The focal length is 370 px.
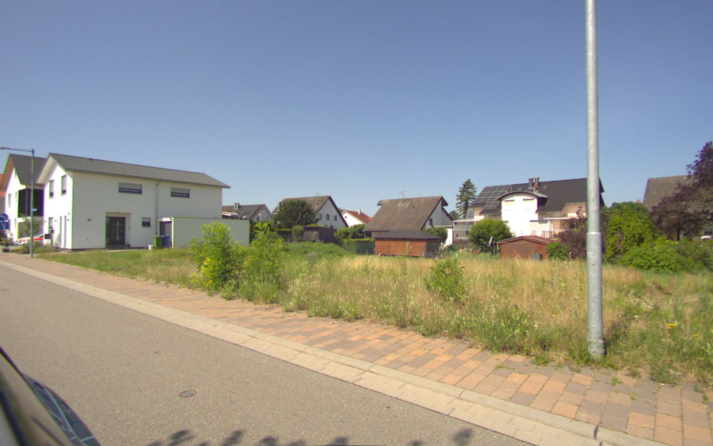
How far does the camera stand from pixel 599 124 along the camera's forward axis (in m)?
3.91

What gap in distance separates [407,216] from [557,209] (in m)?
24.0

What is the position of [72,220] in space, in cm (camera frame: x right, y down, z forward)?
(-2001, -5, 2668)

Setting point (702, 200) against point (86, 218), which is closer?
point (702, 200)

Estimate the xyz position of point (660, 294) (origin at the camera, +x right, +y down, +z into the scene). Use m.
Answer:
(13.42, 3.07, 16.04)

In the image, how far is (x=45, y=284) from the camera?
36.5ft

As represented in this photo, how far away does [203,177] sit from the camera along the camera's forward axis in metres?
37.9

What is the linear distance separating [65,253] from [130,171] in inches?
404

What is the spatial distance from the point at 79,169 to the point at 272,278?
26.9 m

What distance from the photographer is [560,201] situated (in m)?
48.1

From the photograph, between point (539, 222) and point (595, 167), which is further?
point (539, 222)

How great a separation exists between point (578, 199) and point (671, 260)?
25.9 meters

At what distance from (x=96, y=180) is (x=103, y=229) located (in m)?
3.63

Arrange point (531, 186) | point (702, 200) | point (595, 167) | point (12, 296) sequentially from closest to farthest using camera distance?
point (595, 167) → point (12, 296) → point (702, 200) → point (531, 186)

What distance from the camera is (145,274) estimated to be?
1216cm

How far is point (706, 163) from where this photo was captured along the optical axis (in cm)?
2411

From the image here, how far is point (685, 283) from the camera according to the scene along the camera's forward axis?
17703mm

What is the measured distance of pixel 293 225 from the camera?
2558 inches

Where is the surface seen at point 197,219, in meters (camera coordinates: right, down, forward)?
(-13.07, -0.20, 31.42)

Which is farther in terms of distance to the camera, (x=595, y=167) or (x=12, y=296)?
(x=12, y=296)

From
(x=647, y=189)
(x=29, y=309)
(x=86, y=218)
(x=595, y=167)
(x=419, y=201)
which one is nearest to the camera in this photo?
(x=595, y=167)

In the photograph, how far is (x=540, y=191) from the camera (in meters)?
52.7

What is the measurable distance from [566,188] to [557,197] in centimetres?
226
